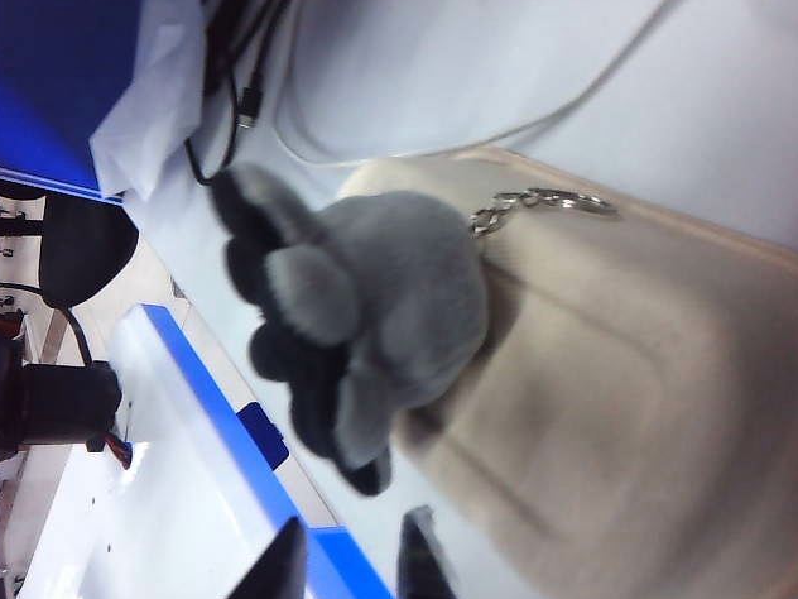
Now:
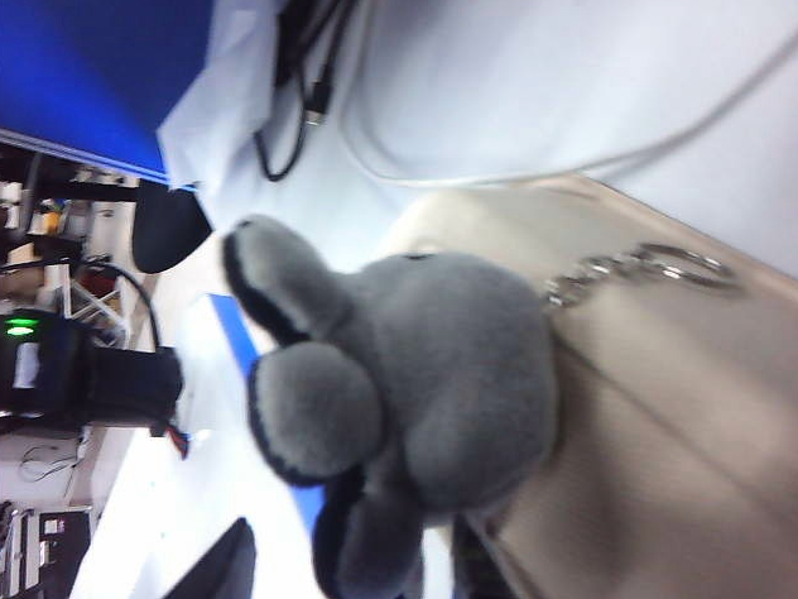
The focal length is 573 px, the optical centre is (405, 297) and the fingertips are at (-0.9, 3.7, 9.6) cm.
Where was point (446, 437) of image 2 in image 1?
[409, 321]
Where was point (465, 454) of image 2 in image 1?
[424, 333]
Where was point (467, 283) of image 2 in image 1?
[414, 208]
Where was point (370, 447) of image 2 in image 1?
[353, 329]
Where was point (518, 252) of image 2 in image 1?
[447, 196]
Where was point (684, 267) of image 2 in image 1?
[576, 202]
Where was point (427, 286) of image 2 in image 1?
[384, 210]
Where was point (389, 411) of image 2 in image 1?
[365, 302]
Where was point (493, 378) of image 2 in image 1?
[439, 275]
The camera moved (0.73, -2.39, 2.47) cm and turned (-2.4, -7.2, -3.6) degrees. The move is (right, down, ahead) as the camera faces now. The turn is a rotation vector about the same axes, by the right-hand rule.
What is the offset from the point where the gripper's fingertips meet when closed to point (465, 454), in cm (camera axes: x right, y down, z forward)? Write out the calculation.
Same point in image 1: (424, 333)
Lens distortion: small
Corrected for the turn = (424, 333) rotated by (2.4, 7.2, 3.6) degrees = (495, 313)
Parallax in y = 313 − 454 = -141 px
Pixels from centre = 313 − 297 = 16 px
Depth = (focal length × move down − pixels from centre × move ahead) / parallax = (573 × (-2.39) − 16 × 2.47) / (-141) = (-1369.47 − 39.52) / (-141) = -1408.99 / (-141) = 10.0 cm
Right of the camera = (x − centre x) × depth / focal length = (465 − 405) × 10.0 / 573 = 1.0 cm
Down from the camera = (y − centre y) × depth / focal length = (454 − 297) × 10.0 / 573 = 2.7 cm
Offset = (right, down, depth) − fingertips = (1.0, 2.7, 10.0) − (-0.9, 3.7, 9.6) = (1.9, -1.0, 0.4) cm
Between the fingers? maybe
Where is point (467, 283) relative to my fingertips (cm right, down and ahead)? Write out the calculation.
Same point in image 1: (414, 208)
Lens distortion: small
Corrected for the turn = (414, 208) rotated by (2.4, 7.2, 3.6) degrees = (493, 185)
Parallax in y = 185 − 283 = -98 px
Pixels from centre = 185 − 297 = -112 px
Depth = (focal length × move down − pixels from centre × move ahead) / parallax = (573 × (-2.39) − (-112) × 2.47) / (-98) = (-1369.47 − (-276.64)) / (-98) = -1092.83 / (-98) = 11.2 cm
Right of the camera = (x − centre x) × depth / focal length = (467 − 405) × 11.2 / 573 = 1.2 cm
Down from the camera = (y − centre y) × depth / focal length = (283 − 297) × 11.2 / 573 = -0.3 cm
Offset = (right, down, depth) − fingertips = (1.2, -0.3, 11.2) − (-0.9, 3.7, 9.6) = (2.1, -4.0, 1.6) cm
Between the fingers? no
